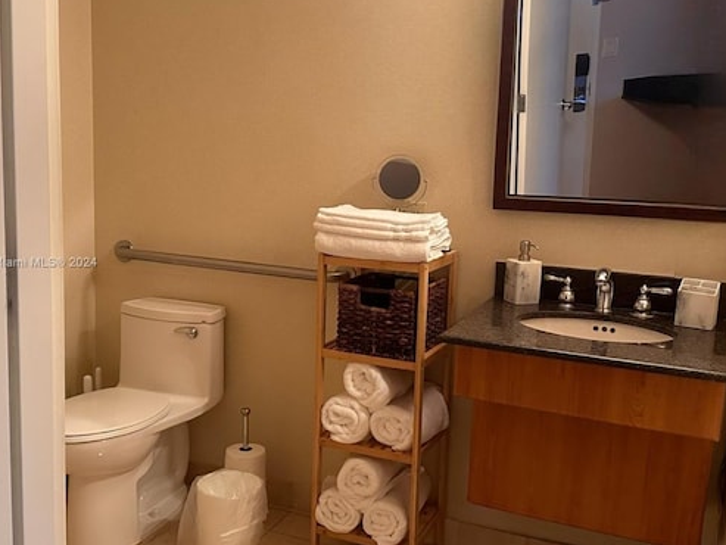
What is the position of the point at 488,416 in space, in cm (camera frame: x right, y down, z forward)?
(36, 41, 229)

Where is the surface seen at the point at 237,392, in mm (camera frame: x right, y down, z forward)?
(-461, 442, 2957)

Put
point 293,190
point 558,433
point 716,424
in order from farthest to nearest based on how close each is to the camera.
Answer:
point 293,190 > point 558,433 > point 716,424

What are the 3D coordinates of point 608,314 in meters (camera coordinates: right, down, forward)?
(0.70, 0.12, 2.26)

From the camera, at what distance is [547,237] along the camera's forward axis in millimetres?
2409

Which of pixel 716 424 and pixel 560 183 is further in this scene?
pixel 560 183

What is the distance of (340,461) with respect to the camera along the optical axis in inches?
110

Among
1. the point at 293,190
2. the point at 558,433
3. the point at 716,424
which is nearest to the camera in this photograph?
the point at 716,424

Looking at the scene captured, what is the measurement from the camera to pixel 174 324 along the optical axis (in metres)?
2.83

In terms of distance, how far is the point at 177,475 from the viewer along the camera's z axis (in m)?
2.95

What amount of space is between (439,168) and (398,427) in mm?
821

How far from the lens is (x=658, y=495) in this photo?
2.11 m

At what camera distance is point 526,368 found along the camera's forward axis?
2.03 m

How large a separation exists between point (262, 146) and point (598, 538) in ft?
5.52

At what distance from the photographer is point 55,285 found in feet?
2.64

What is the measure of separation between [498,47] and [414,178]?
47 centimetres

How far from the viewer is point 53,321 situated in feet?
2.64

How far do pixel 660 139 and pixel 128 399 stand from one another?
6.26 feet

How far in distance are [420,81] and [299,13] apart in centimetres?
49

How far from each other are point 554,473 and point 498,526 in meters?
0.47

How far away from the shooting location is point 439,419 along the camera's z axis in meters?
2.43

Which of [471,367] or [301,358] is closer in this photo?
[471,367]
